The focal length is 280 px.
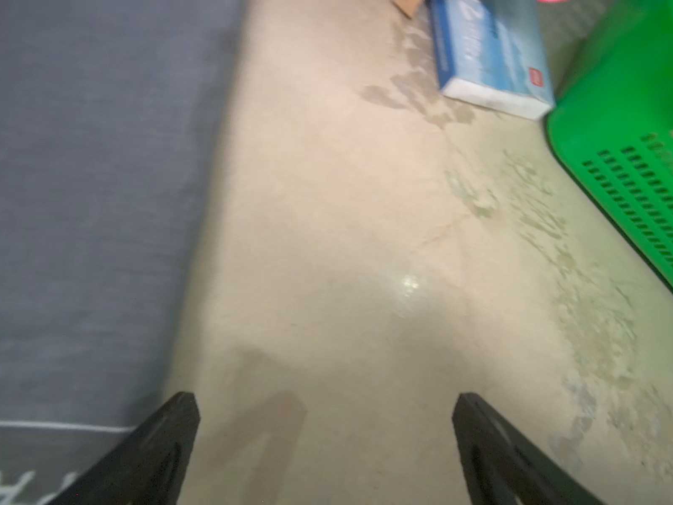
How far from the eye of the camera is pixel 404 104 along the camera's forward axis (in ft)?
0.64

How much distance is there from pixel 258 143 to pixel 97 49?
8.0 centimetres

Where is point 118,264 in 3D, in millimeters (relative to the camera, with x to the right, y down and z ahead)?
(-91, 4, 115)

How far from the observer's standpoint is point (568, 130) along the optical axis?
0.23 meters

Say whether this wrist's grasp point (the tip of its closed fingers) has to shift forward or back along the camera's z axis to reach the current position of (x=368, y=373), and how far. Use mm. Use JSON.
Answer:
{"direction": "forward", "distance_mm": 54}

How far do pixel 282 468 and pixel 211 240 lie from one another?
102mm

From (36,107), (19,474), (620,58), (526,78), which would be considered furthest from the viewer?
(526,78)

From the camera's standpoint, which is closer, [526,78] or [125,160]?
[125,160]

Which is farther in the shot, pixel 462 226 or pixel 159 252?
pixel 462 226

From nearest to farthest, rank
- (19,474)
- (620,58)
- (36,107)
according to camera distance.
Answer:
(19,474) → (36,107) → (620,58)

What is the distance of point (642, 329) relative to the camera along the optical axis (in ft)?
0.80

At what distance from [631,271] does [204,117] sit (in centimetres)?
34.8

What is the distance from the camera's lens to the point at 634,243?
26.3 cm

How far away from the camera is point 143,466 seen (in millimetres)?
69

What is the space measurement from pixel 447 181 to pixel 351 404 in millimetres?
145

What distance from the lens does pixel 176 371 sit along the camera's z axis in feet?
0.39

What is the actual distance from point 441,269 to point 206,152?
14.8cm

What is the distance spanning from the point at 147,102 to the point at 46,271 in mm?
80

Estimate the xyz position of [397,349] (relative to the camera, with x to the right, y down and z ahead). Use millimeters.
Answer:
(33, 50, 159)

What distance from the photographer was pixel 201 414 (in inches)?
4.71

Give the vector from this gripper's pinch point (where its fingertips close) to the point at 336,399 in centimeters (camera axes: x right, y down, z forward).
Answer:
(0.3, 1.8, 4.6)

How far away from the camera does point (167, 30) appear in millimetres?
141

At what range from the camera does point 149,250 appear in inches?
4.76

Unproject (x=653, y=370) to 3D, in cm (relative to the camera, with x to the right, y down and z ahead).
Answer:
(25.3, 8.8, 23.8)

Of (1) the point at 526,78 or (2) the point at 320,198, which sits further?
(1) the point at 526,78

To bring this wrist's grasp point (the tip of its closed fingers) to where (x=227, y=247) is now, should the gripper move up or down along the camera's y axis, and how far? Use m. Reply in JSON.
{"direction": "up", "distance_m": 0.052}

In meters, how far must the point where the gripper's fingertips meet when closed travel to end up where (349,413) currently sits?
0.05
